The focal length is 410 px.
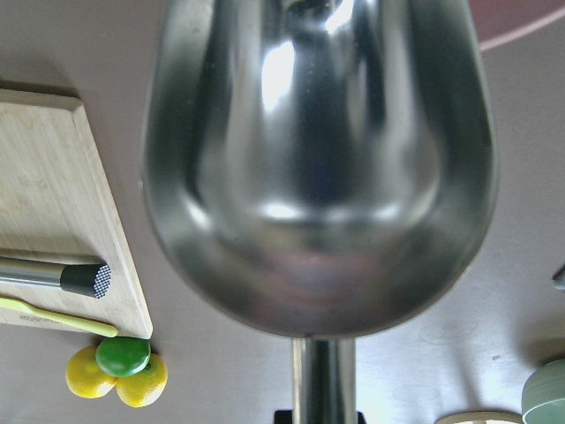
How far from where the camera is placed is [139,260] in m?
0.408

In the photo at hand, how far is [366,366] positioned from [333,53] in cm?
50.9

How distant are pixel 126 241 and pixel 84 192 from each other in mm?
80

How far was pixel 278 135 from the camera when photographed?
0.115 m

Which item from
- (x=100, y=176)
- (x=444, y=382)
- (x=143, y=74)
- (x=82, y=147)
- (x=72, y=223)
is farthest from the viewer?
(x=444, y=382)

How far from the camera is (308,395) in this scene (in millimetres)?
108

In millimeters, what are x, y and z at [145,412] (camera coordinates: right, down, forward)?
(-259, 377, 764)

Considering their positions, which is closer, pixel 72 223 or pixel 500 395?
pixel 72 223

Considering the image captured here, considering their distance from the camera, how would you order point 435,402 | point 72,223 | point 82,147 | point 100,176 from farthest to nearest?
point 435,402 > point 72,223 > point 100,176 > point 82,147

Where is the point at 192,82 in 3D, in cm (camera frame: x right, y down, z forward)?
(-2.8, -3.9, 12.4)

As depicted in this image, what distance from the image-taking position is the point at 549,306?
0.416m

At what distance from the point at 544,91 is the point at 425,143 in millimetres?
181

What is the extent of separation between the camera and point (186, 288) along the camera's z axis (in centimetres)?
44.1

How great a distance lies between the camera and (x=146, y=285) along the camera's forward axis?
44.2 cm

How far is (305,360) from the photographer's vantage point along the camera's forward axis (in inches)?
4.32

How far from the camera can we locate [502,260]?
1.203ft

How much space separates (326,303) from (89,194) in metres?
0.270

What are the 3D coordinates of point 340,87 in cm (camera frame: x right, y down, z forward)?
(1.6, -3.5, 11.7)

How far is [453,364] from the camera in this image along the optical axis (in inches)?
20.67

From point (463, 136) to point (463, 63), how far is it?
0.024 metres

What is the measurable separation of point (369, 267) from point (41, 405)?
908mm

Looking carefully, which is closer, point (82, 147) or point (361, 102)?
point (361, 102)

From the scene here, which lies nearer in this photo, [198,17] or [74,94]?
[198,17]
